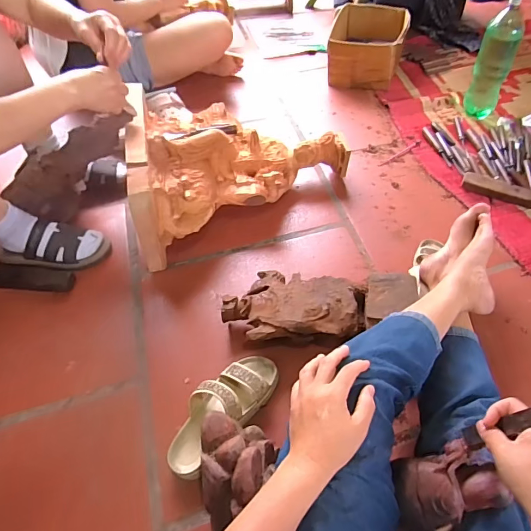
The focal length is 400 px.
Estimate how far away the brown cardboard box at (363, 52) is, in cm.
141.4
